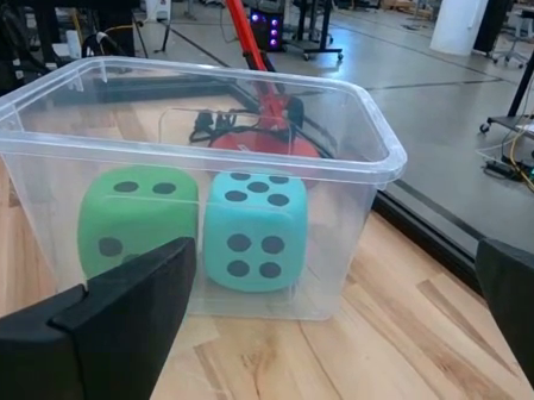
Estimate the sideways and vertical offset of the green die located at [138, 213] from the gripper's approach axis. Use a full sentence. The alignment correction needed for the green die located at [138, 213] in the tool frame is 4.4 in to the left and 1.7 in down.
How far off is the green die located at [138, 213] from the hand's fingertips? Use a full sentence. The green die located at [138, 213] lies roughly 6.7 in from the fingertips.
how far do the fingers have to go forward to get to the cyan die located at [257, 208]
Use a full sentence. The approach-axis offset between the TCP and the cyan die located at [257, 208] is 4.8 in.
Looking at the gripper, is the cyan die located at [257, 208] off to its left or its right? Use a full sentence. With the gripper as reference, the cyan die located at [257, 208] sits to the left.
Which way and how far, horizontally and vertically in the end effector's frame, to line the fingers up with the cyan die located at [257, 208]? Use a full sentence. In the gripper's own frame, pointing the fingers straight at the cyan die located at [257, 208] calls for a shift of 1.5 in to the left and 1.6 in down.
